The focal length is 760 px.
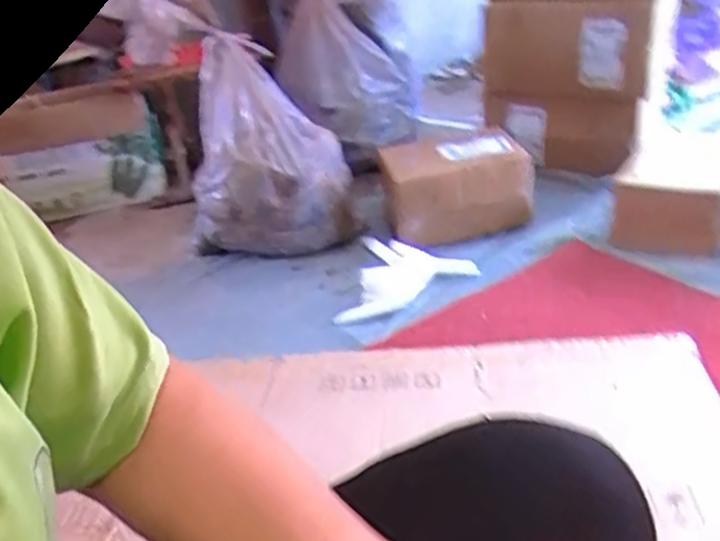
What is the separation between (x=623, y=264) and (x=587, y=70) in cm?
63.4

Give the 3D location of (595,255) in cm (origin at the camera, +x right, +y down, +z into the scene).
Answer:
(41.6, -2.7, 133.7)

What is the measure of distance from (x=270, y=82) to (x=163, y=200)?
0.528 meters

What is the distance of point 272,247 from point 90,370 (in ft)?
3.665

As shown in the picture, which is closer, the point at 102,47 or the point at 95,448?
the point at 95,448

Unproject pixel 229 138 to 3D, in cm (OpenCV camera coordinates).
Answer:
(-23.9, -24.1, 138.7)

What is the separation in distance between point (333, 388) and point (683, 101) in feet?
4.563

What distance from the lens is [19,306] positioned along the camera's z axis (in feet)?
0.962

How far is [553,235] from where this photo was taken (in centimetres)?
141.3

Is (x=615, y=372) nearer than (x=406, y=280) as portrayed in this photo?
Yes

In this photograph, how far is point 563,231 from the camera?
4.611 feet

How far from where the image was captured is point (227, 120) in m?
1.391

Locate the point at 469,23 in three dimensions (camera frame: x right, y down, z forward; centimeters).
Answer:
(35.2, -79.3, 243.2)

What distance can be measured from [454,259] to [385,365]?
13.30 inches

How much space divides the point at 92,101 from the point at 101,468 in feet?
5.539

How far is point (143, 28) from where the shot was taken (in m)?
1.363

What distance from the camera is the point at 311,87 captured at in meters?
1.886

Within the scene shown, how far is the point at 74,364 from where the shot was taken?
337 mm

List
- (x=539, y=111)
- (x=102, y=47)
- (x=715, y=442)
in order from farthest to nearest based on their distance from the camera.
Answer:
1. (x=102, y=47)
2. (x=539, y=111)
3. (x=715, y=442)

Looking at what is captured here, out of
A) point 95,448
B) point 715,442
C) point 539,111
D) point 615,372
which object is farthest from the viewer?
point 539,111

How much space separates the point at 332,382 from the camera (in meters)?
1.132

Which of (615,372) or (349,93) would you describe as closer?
(615,372)

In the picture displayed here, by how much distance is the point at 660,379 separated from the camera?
1032mm
